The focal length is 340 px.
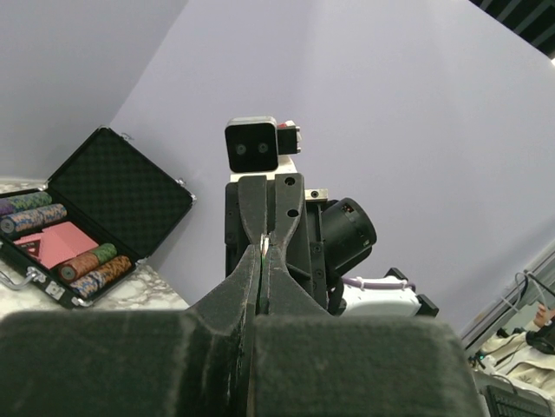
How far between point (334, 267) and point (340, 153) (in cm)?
51.5

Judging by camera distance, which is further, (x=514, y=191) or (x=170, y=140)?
(x=170, y=140)

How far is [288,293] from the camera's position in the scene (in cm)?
9.3

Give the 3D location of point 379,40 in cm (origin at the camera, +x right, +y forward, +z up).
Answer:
(22.5, 76.1, 38.8)

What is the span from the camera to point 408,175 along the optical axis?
76.4 cm

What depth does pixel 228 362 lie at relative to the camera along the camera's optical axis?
0.050 metres

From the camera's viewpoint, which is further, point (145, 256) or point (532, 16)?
point (532, 16)

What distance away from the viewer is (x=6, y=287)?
0.573 meters

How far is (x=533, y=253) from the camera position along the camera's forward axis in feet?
2.334

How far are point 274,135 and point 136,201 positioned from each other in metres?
0.663

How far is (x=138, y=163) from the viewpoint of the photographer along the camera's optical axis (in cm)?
84.5

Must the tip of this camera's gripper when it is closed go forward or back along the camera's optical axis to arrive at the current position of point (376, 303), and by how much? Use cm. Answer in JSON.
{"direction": "forward", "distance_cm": 28.9}

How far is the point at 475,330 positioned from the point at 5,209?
39.19 inches

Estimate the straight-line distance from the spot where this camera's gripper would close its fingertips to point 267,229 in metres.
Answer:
0.071

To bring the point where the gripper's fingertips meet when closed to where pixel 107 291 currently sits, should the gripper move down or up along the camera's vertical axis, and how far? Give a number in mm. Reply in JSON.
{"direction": "down", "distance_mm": 142}

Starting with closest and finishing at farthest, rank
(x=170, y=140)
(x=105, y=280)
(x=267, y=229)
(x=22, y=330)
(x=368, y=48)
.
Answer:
(x=22, y=330), (x=267, y=229), (x=105, y=280), (x=368, y=48), (x=170, y=140)

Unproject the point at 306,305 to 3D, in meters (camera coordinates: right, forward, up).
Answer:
(0.007, 0.085, -0.023)

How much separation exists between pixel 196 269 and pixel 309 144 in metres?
0.440

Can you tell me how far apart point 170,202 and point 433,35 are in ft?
2.352

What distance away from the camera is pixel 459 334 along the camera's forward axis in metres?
0.752

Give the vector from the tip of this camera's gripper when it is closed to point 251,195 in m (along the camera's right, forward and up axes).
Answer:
(-0.013, 0.093, 0.031)

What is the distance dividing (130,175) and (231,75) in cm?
35.5

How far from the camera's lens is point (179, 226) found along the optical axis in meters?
0.912

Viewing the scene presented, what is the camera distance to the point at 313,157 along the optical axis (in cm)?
81.3

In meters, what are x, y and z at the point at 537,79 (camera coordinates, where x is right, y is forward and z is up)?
(0.530, 0.691, 0.274)

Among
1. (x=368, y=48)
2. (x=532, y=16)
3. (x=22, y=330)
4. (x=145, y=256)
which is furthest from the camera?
(x=532, y=16)
